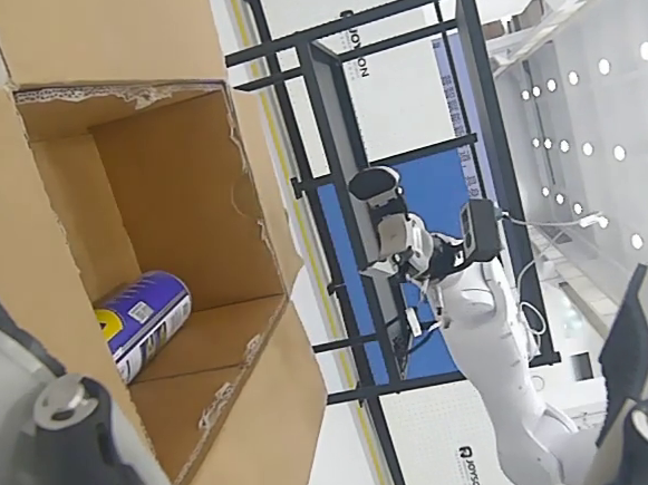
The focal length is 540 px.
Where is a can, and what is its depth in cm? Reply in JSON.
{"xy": [142, 313], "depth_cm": 46.3}
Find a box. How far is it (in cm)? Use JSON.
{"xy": [117, 158], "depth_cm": 54.7}
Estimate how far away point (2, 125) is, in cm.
22.4
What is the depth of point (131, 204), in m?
0.560
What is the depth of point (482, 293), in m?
0.672
